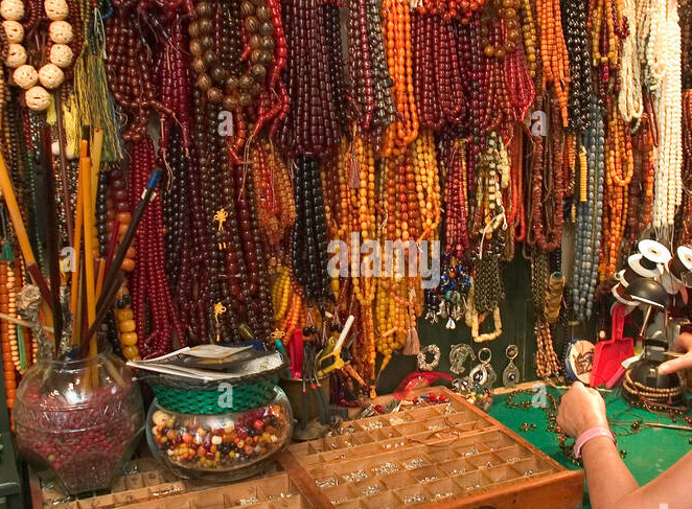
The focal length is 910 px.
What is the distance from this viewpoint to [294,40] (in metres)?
2.16

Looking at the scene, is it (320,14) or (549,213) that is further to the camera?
(549,213)

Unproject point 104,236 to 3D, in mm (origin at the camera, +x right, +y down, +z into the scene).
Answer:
(-539, -38, 2071)

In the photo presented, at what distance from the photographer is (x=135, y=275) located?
214 centimetres

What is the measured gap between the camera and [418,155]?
2.39 metres

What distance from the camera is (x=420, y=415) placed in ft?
7.78

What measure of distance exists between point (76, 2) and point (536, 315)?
5.05ft

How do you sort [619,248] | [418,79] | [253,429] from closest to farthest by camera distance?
[253,429]
[418,79]
[619,248]

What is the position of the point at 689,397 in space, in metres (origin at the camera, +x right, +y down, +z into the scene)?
(0.98, 0.41, 2.54)

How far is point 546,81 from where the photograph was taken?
2.49 metres

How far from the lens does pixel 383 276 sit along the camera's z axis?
2.42m

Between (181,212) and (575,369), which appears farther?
(575,369)

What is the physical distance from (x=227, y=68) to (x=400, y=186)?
0.55 metres

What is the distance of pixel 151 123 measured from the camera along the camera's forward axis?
2.16 meters

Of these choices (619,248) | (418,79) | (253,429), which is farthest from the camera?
(619,248)

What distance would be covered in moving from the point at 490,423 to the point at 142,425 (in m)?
0.87

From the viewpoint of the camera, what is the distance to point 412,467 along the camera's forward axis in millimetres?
2081

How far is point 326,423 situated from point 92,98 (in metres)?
0.93

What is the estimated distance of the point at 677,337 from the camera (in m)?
2.64

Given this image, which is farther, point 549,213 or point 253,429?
point 549,213

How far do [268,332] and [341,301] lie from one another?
25 centimetres

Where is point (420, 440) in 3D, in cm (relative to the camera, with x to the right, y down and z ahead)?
(18, 46, 222)

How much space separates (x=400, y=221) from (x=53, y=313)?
2.97 feet
